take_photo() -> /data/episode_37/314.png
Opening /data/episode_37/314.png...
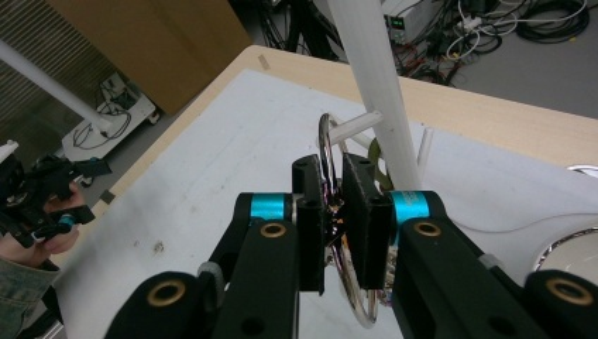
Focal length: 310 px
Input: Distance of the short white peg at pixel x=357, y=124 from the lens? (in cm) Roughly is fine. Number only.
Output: 15
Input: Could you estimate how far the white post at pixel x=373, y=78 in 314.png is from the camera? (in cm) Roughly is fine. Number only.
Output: 14
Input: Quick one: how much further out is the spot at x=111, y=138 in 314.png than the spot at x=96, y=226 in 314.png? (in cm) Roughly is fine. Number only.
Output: 135
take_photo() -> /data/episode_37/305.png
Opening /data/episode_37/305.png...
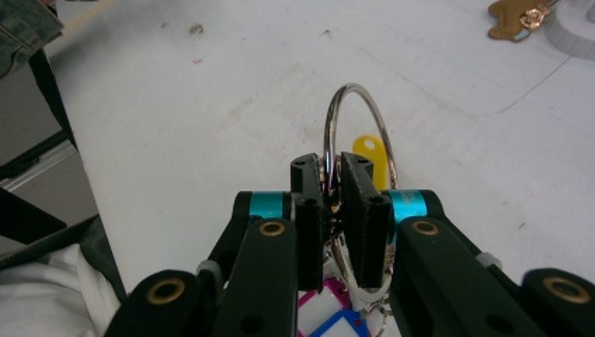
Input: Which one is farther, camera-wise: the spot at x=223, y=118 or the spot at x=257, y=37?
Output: spot at x=257, y=37
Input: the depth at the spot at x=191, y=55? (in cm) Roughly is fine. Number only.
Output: 33
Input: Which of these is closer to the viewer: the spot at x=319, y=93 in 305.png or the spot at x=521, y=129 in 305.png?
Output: spot at x=521, y=129 in 305.png
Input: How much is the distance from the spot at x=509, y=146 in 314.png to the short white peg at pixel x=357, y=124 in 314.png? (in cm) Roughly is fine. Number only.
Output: 28
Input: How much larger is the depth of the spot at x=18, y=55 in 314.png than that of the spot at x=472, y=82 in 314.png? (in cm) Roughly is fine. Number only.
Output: 43
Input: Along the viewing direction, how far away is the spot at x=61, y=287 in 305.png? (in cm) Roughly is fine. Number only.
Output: 30
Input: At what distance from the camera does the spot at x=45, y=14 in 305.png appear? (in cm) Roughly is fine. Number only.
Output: 31
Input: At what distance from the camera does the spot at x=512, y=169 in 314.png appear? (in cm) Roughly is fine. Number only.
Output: 30
